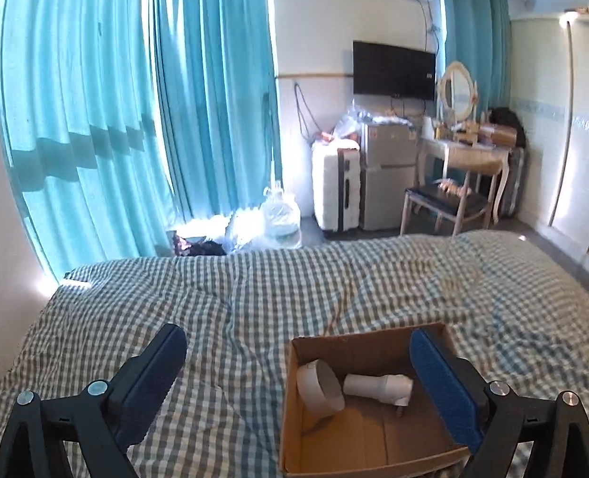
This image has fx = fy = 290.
What's the spatial distance between pixel [201, 116] and pixel [104, 313]? I need it in centimetres. A rough figure will do. Just the number.
197

What's the spatial distance between pixel [357, 247] and pixel [512, 193]? I need it in centimetres. A rough figure will do. Just the number.
238

What's the spatial distance between pixel [57, 185] and pixel [533, 299]? I need it in centimetres. A rough figure will do. Just the number.
150

